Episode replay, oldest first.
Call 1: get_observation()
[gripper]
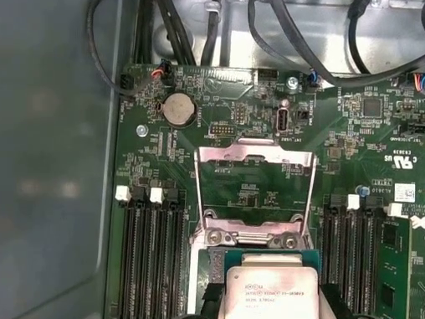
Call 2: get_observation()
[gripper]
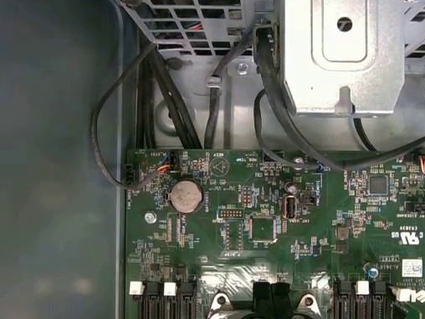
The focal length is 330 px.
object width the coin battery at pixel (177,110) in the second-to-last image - 2.3cm
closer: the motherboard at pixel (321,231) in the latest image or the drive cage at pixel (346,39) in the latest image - The drive cage
